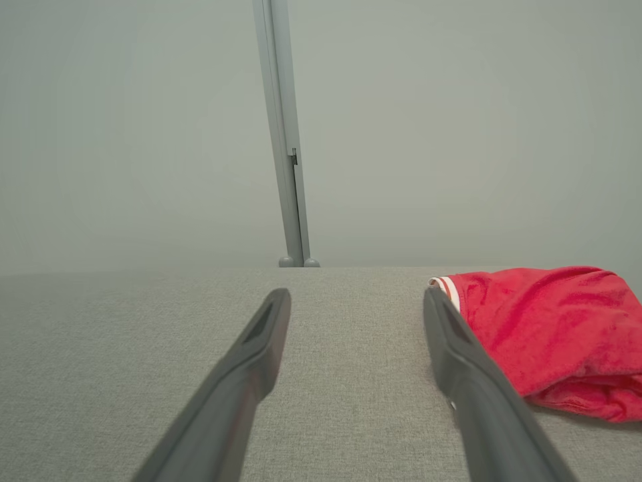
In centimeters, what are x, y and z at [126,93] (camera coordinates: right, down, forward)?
(-41.6, -31.3, 75.5)

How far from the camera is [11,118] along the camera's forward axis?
2.657 feet

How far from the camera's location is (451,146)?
2.214 ft

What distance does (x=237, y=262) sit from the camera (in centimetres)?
88.3

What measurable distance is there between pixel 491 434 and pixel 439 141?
2.279 feet

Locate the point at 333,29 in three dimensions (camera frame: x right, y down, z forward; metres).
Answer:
(0.022, -0.392, 0.639)

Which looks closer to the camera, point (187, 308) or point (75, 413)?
point (75, 413)

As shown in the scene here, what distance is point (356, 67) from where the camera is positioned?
655 mm

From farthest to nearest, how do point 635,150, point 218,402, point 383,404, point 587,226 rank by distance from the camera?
point 587,226
point 635,150
point 383,404
point 218,402

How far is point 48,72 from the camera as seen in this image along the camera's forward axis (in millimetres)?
760

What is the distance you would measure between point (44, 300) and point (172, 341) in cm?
26.5

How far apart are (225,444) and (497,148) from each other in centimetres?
74.2

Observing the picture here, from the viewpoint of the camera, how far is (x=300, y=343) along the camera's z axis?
0.338 metres

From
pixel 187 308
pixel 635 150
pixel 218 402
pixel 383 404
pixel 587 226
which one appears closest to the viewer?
pixel 218 402

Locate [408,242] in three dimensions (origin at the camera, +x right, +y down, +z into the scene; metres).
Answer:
(0.203, 0.002, 0.769)

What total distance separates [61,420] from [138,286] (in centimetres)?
23.9

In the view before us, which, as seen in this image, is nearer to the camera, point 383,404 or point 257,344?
point 257,344

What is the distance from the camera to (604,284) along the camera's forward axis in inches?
12.11

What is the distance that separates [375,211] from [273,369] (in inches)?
27.17

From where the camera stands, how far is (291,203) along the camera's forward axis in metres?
0.802

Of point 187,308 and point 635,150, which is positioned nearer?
point 187,308

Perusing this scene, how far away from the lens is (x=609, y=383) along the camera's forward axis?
236mm

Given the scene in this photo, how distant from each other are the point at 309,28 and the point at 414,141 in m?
0.288
